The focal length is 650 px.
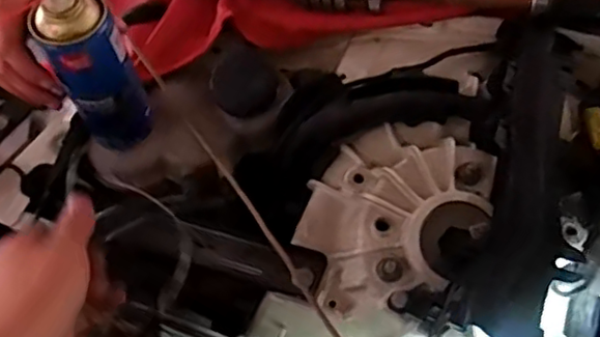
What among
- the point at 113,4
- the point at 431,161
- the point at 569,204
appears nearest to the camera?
the point at 431,161

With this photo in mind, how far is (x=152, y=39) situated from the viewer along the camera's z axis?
743mm

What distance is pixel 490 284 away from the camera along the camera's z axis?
46.0cm

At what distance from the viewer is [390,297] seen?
1.742 ft

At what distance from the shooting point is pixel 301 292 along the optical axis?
60.5 cm

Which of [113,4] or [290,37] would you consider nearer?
[290,37]

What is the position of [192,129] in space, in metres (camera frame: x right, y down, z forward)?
(-0.110, -0.040, 0.679)

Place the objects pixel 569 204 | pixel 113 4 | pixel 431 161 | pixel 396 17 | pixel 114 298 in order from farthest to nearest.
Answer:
pixel 113 4, pixel 396 17, pixel 569 204, pixel 431 161, pixel 114 298

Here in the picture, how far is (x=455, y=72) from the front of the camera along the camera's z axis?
71.0 centimetres

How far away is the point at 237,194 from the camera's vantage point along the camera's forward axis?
0.656 metres

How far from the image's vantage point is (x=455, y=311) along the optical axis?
46.5 cm

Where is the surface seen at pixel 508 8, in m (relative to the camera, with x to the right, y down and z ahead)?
(0.211, -0.161, 0.661)

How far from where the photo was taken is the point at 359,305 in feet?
1.888

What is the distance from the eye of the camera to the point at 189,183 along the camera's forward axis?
26.26 inches

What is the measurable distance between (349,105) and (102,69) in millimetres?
228

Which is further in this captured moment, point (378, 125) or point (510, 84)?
point (378, 125)

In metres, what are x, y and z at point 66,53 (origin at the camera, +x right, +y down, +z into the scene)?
(-0.192, -0.094, 0.552)

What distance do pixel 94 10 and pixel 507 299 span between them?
39.9cm

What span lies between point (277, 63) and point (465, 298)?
389mm

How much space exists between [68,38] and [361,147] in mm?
280

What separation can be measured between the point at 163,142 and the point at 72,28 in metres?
0.168

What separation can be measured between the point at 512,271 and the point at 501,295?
0.76 inches

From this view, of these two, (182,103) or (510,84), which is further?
(182,103)
